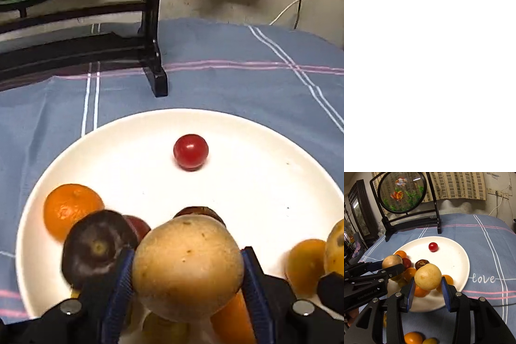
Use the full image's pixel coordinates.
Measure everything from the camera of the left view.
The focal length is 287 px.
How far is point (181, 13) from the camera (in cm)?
92.3
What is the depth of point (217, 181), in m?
0.255
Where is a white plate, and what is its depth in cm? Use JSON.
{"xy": [261, 182], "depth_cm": 25.7}
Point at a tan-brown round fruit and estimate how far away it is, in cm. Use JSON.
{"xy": [189, 269], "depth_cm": 9.6}
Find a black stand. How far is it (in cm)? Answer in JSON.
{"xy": [39, 56], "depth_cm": 32.6}
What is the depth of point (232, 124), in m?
0.271
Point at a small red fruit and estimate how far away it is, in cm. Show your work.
Location: (190, 151)
Opposite edges: (191, 134), (191, 171)
Apparent size = 171 - 134 = 37 px
Actual size ≈ 3.3 cm
Depth = focal length * actual size / apparent size = 287 * 3.3 / 37 = 25.6 cm
